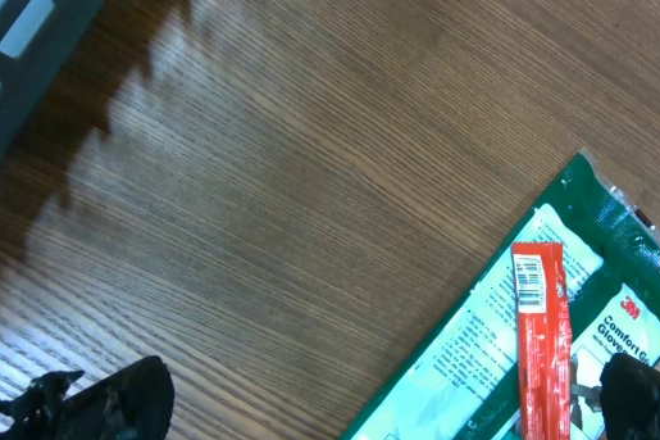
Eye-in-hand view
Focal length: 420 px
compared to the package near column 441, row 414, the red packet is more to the right in this shot.
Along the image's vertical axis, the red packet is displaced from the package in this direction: up.
